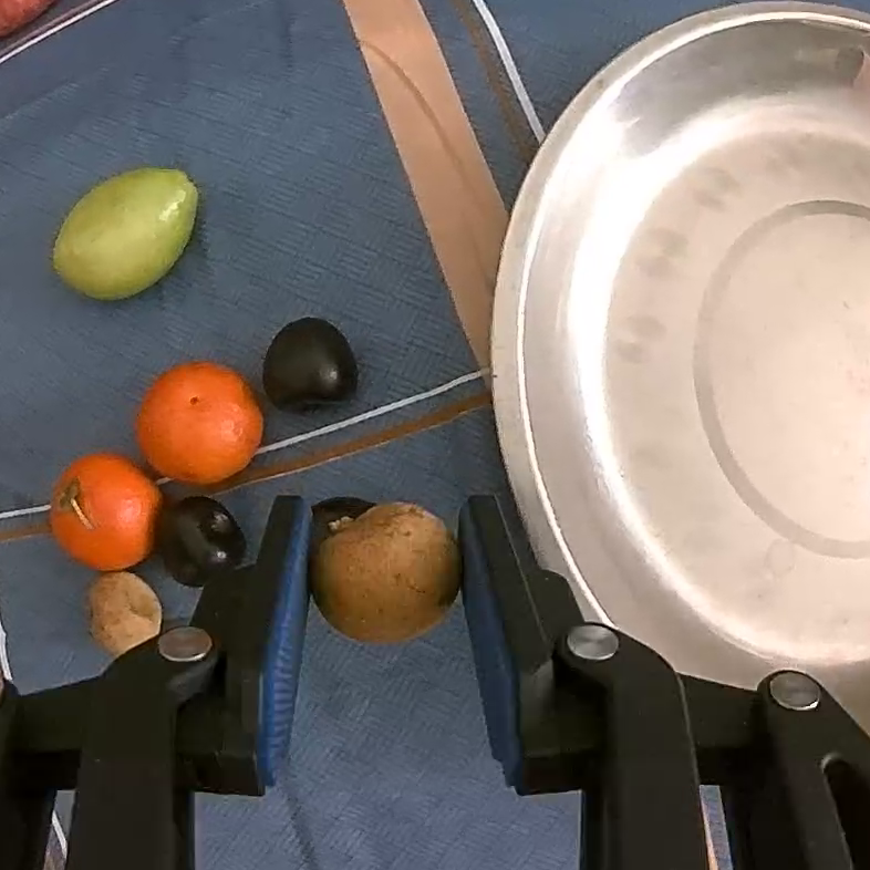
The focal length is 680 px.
Which is nearer to the camera, would you say: the metal tray seen at (820, 368) or the brown round fruit seen at (383, 568)? Answer: brown round fruit
Looking at the brown round fruit seen at (383, 568), how wide is it, in mm? Digits only. Answer: 25
Quick check: how far is the metal tray seen at (820, 368) from the brown round fruit seen at (383, 568), in mm? Digits only. Answer: 155
